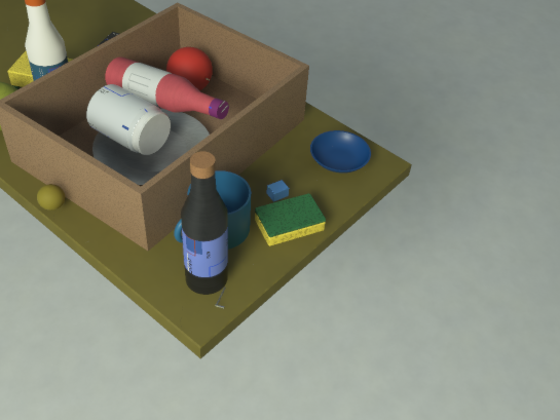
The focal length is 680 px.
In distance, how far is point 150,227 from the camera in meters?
0.998

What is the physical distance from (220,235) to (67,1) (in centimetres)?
84.1

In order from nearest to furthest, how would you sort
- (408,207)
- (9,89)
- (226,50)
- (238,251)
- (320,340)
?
(238,251) < (9,89) < (226,50) < (320,340) < (408,207)

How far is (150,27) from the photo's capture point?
1.235m

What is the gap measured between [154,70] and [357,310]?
1127 mm

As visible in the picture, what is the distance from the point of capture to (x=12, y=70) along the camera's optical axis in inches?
48.83

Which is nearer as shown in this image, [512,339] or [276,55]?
[276,55]

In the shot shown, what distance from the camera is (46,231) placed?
218.1 cm

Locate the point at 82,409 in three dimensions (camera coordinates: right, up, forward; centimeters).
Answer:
(-50.0, -50.6, 178.6)

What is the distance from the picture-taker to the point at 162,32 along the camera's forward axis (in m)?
1.270

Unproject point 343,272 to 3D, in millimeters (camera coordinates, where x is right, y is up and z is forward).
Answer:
(198, -195, 2128)

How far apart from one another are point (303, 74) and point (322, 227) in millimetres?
280

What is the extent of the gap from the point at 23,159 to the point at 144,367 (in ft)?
3.020

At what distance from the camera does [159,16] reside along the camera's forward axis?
4.074 ft

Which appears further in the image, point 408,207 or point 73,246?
point 408,207

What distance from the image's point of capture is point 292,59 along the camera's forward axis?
1.176 meters

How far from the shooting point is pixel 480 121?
268.5cm
